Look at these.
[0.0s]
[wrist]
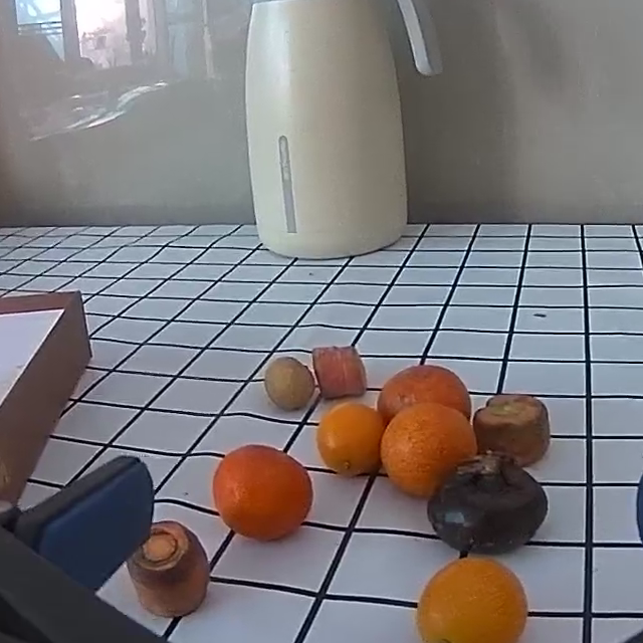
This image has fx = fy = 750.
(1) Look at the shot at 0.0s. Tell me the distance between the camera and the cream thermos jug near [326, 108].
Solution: 59.0 cm
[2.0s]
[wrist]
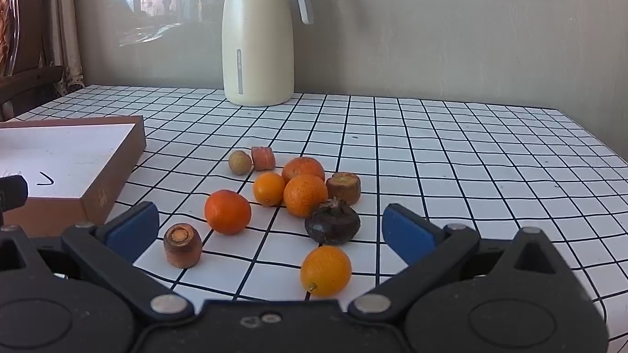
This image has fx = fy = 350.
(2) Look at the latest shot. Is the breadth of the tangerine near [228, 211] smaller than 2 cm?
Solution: No
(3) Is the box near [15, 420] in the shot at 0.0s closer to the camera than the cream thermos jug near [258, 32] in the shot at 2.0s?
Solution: Yes
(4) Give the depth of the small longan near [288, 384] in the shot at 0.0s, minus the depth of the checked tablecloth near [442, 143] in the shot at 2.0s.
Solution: -6.7 cm
